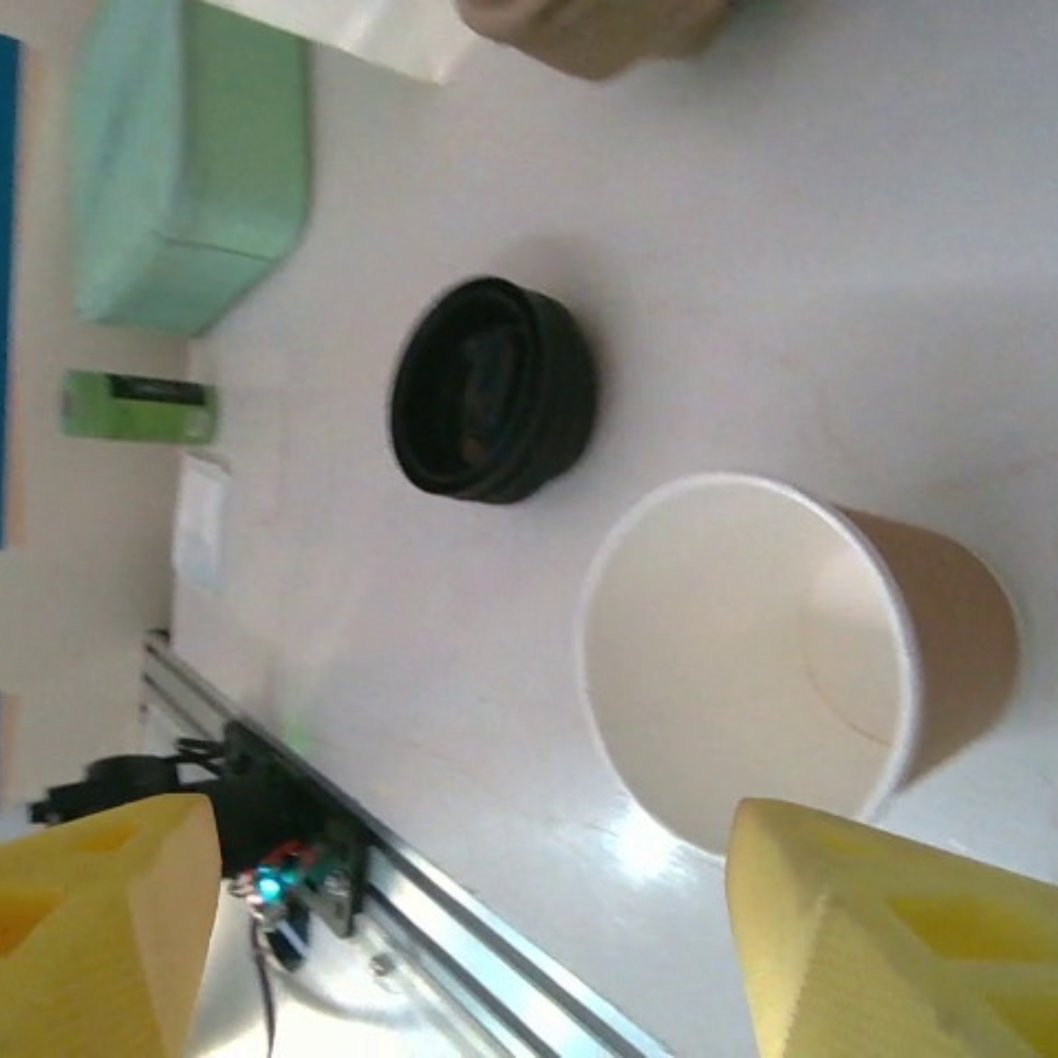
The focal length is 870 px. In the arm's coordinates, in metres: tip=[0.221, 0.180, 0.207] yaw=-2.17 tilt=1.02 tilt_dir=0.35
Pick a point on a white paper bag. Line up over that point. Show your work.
White paper bag: at (417, 38)
Spot straight below the gripper: (946, 729)
Gap right in the picture ≈ -0.254 m
Gap up in the picture ≈ 0.280 m
Picture right, in the arm's axes = (cos(yaw), sin(yaw)) = (cos(-2.17), sin(-2.17)) = (-0.564, -0.826)
Picture up, in the arm's axes = (-sin(yaw), cos(yaw)) = (0.826, -0.564)
Move = gap right × picture right + gap up × picture up = -0.254 × (-0.564, -0.826) + 0.280 × (0.826, -0.564) = (0.375, 0.052) m
Goal = tip + move = (0.221, 0.180) + (0.375, 0.052) = (0.596, 0.232) m
Length of the move = √(0.375² + 0.052²) = 0.379 m
Lined up before the move (within 0.02 m)? 0.379 ≥ 0.02, so no
